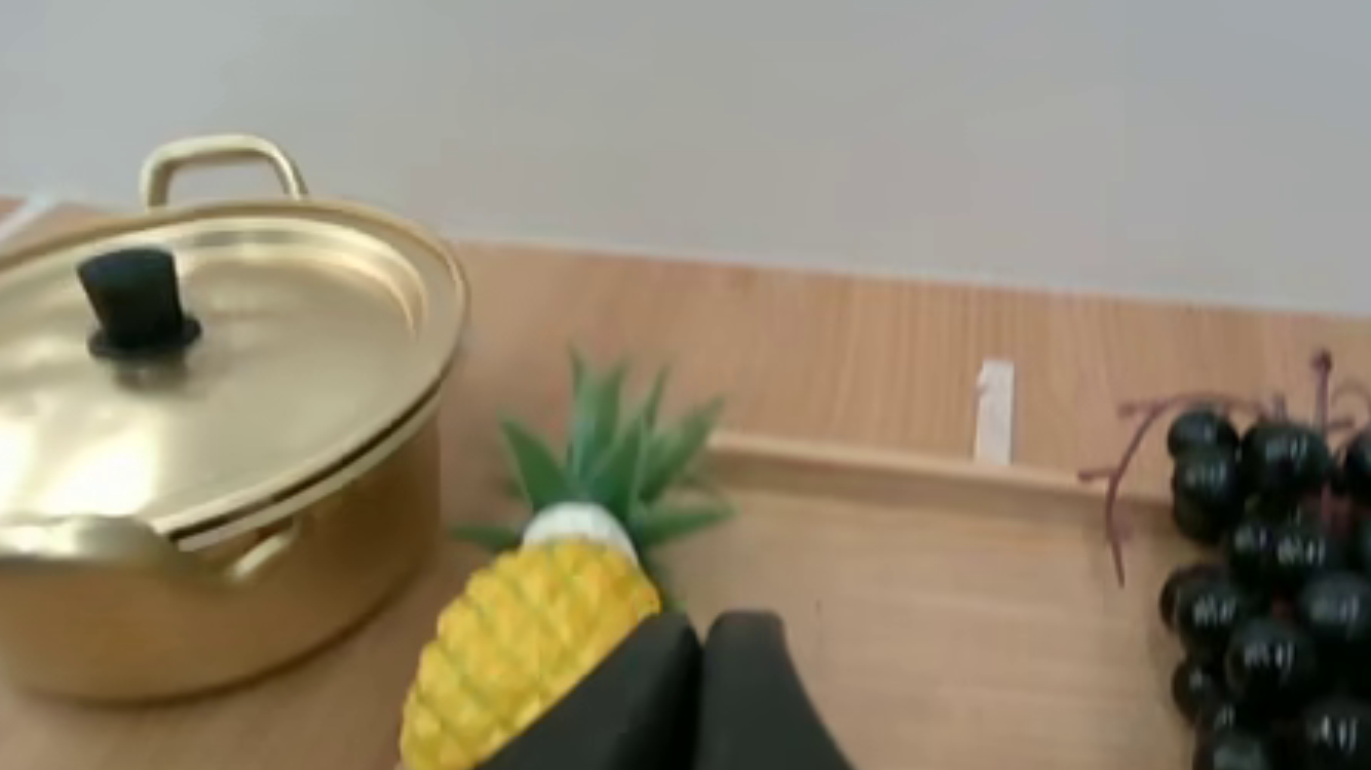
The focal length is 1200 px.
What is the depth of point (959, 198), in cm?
49.1
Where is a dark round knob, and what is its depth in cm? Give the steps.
Position in the image: (134, 281)
Edges: (129, 247), (148, 359)
Span in the image = √((148 − 129)² + (359 − 247)²) = 114 px
Physical span ≈ 3.1 cm
Distance = focal length × physical span ÷ span in the image = 1200 × 3.1 ÷ 114 = 32.6 cm
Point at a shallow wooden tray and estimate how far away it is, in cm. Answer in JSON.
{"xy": [981, 669], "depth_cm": 32.3}
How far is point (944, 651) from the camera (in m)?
0.33
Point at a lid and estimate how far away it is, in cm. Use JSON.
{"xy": [167, 368], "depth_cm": 31.7}
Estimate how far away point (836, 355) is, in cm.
46.5
